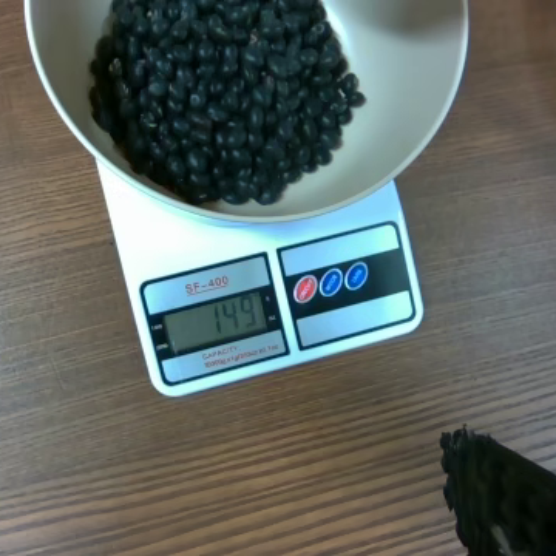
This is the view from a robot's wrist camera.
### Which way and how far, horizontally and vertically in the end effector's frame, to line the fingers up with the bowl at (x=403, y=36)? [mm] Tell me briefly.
Shift 81 mm to the right and 72 mm up.

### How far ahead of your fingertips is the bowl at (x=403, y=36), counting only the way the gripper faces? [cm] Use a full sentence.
The forward distance from the fingertips along the gripper's axis to the bowl at (x=403, y=36) is 18.2 cm.

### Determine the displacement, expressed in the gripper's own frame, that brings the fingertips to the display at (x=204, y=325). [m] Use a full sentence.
It's 0.011 m to the left, 0.063 m down and 0.152 m forward.

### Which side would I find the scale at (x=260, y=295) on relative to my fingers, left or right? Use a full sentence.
To center on the scale at (x=260, y=295), the arm must translate right.

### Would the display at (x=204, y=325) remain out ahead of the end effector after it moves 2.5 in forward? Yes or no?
Yes

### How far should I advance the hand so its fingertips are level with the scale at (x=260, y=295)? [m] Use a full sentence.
Looking down the gripper's axis, the fingertips are behind the scale at (x=260, y=295) by 0.161 m.

